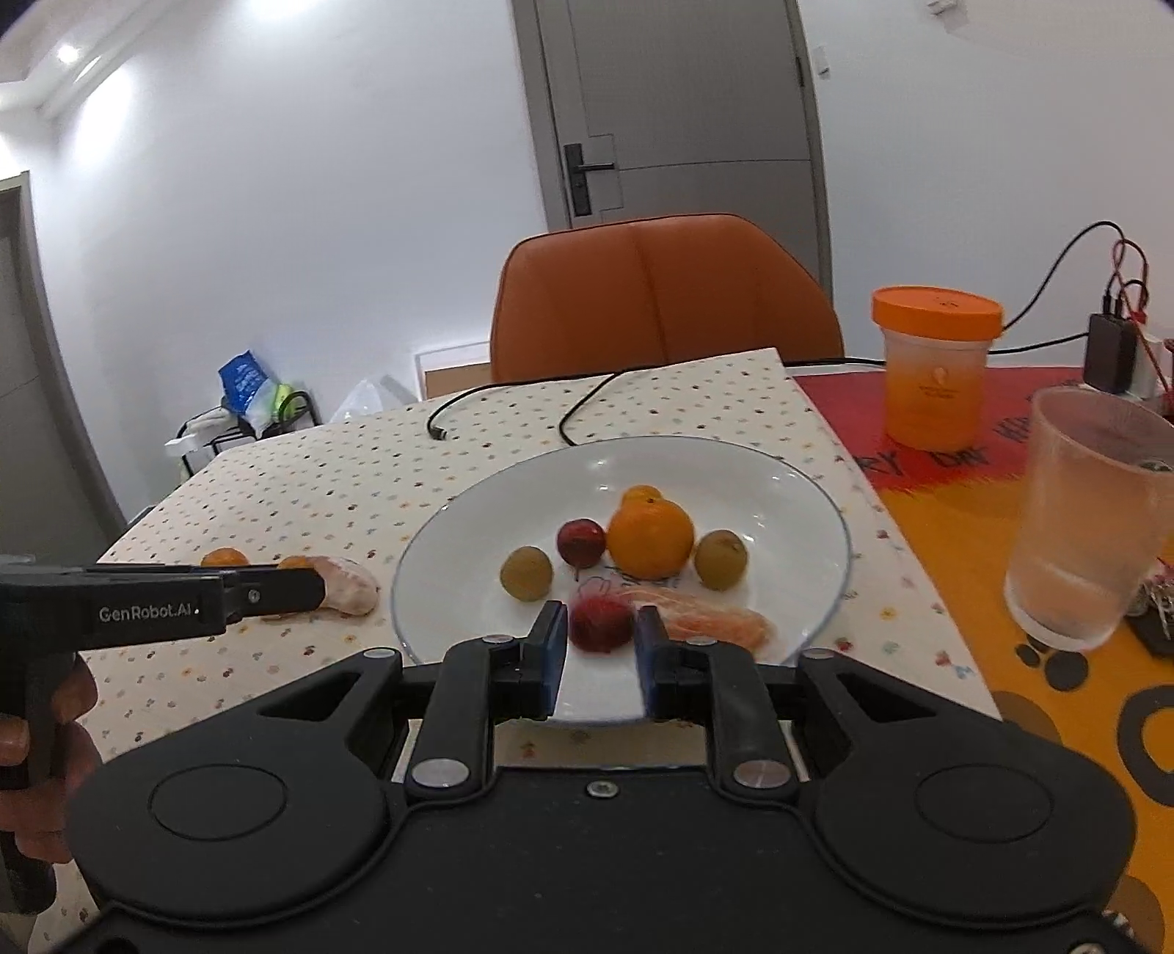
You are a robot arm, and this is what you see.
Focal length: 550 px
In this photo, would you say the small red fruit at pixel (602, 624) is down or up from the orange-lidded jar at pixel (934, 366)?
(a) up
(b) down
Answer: b
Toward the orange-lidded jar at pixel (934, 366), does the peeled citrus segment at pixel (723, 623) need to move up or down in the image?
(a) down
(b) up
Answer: b
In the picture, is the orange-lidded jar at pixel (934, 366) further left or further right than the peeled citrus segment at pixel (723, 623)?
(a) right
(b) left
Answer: a
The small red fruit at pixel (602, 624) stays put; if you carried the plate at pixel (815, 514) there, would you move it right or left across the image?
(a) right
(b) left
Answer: b
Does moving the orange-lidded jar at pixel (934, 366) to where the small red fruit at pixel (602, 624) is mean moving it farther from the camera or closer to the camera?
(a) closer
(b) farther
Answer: a
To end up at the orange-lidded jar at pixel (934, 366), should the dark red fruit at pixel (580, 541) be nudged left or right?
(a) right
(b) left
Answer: a
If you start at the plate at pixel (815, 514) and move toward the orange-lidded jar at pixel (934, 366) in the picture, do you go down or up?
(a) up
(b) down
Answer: a
